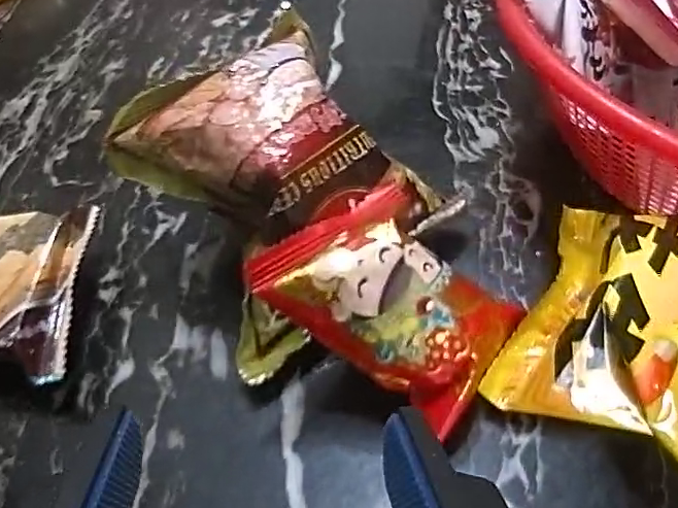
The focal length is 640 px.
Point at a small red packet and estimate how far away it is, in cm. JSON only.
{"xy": [364, 289], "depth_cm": 14.5}
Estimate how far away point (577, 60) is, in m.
0.18
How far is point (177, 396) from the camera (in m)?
0.18
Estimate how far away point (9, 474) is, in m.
0.17
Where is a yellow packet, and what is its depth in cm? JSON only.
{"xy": [644, 331], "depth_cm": 12.9}
